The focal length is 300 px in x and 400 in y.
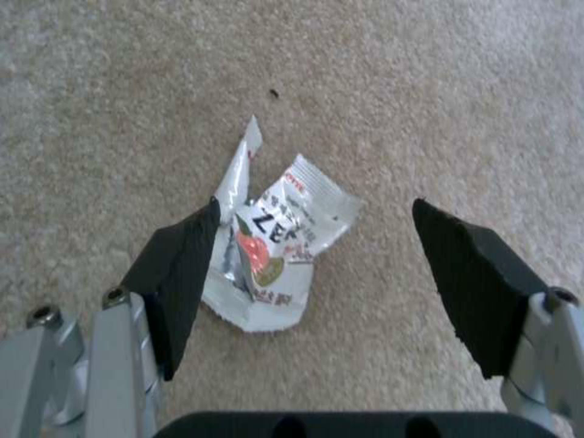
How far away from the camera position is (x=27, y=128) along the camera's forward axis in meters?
0.152

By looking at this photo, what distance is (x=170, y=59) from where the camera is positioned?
18.3 cm

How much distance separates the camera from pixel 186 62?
7.30 inches

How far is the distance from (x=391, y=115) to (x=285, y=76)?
85mm

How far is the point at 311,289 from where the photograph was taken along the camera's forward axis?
180 millimetres

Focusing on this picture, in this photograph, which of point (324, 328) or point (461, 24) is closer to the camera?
point (324, 328)

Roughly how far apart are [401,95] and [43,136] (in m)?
0.235

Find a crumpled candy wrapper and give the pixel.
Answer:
(276,249)

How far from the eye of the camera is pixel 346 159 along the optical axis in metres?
0.207

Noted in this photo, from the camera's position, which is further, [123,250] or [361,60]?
[361,60]

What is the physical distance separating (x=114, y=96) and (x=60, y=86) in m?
0.026

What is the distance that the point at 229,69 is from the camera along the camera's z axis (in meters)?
0.194

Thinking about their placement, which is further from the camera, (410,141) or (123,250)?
(410,141)

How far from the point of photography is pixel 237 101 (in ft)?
0.626

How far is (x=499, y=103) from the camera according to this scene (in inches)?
10.58

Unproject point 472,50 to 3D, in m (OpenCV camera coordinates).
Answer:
(0.167, -0.116, 0.272)

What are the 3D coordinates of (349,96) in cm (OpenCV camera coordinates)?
(4.2, -6.7, 21.9)

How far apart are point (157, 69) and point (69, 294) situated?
0.105 meters
